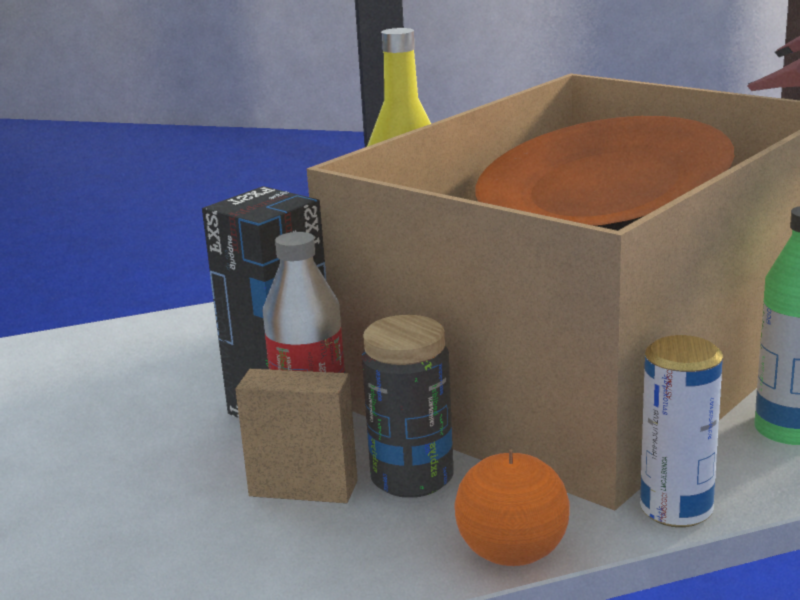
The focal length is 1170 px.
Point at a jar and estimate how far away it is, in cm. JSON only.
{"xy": [408, 405], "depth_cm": 87.0}
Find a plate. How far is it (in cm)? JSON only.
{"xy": [606, 168], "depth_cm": 109.8}
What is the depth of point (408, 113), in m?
1.10
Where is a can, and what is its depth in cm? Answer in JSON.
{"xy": [680, 429], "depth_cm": 81.7}
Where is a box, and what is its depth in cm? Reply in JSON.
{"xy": [297, 435], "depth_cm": 89.0}
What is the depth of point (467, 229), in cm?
88.1
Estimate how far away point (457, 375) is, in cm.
94.0
